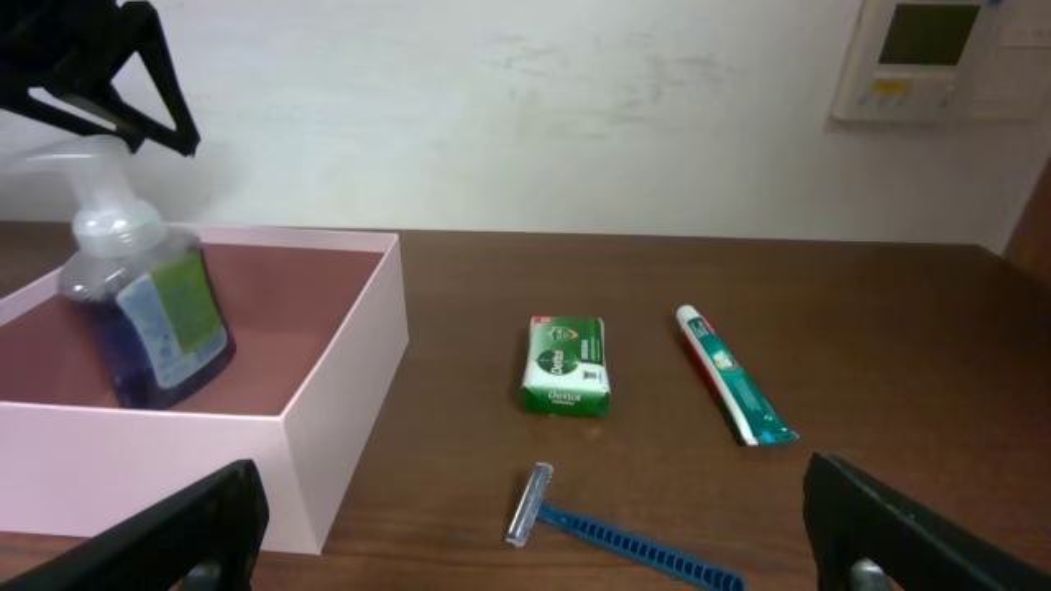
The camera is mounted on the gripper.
is the green soap pack over 8.7 centimeters wide
a: Yes
b: No
b: No
Work out how far the toothpaste tube near (x=757, y=421) is from the green soap pack near (x=567, y=378).
a: 32.9 centimeters
b: 12.4 centimeters
c: 20.2 centimeters
b: 12.4 centimeters
Let me know the depth of the green soap pack.
a: 113.0 centimeters
b: 34.8 centimeters
c: 62.7 centimeters
d: 203.6 centimeters
b: 34.8 centimeters
